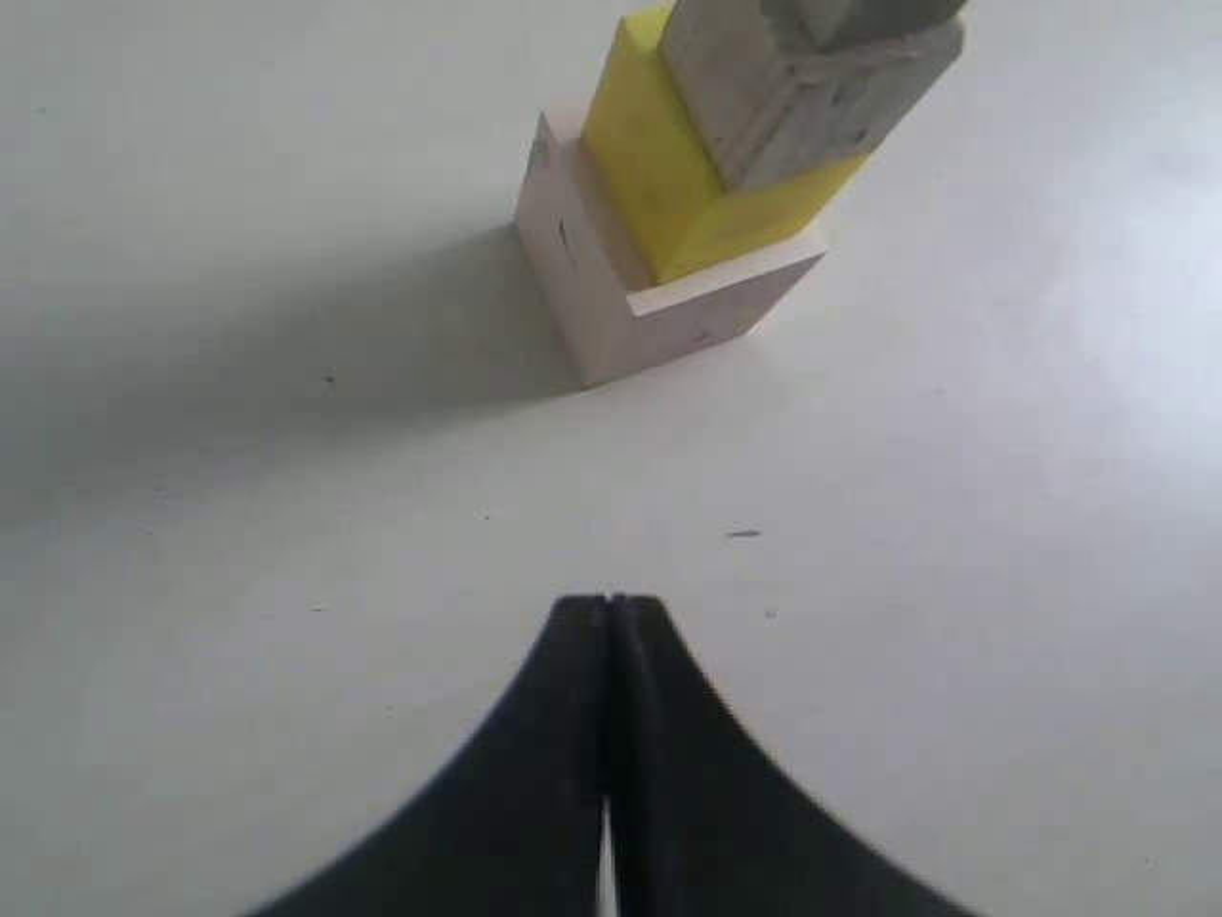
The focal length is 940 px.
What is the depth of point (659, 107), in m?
0.270
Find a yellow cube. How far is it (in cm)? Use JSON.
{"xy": [690, 224], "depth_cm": 28.1}
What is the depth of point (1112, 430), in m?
0.440
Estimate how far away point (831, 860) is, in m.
0.065
